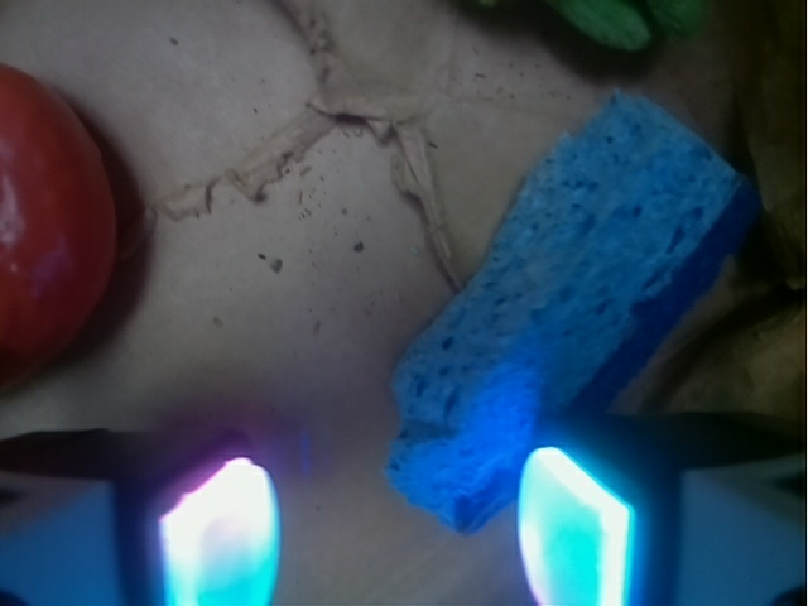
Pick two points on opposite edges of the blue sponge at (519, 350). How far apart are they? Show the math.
True span ~ 9.0 cm
Edge pixels: (403, 492), (696, 138)
Apparent span = sqrt((696 - 403)**2 + (492 - 138)**2) = 460 px
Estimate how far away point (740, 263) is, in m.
0.084
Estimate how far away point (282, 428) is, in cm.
8.8
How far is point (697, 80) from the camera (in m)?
0.079
